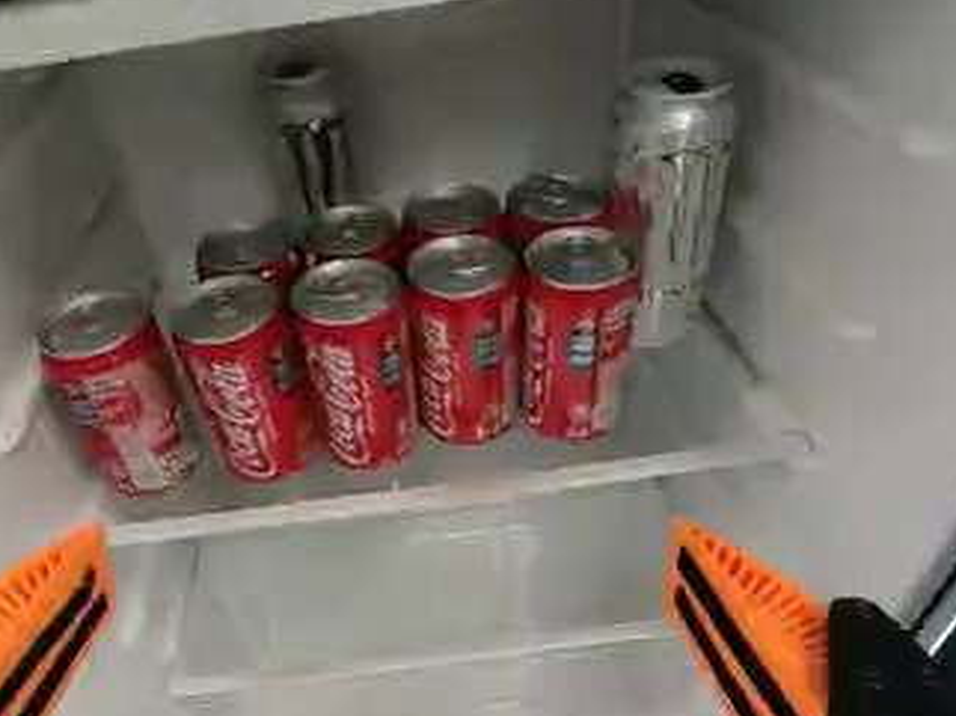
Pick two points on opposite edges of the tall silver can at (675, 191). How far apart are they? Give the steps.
Actual size ≈ 15.6 cm
Edge pixels: (675, 57), (675, 340)
Size in the image = 340 − 57 = 283 px
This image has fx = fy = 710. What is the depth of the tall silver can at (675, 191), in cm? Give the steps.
Depth = focal length × actual size ÷ size in the image = 710 × 15.6 ÷ 283 = 39.1 cm
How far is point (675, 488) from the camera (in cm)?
54.6
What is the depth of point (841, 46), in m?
0.300
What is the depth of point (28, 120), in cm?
38.3
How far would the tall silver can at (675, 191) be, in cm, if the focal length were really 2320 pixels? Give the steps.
Depth = focal length × actual size ÷ size in the image = 2320 × 15.6 ÷ 283 = 127.9 cm
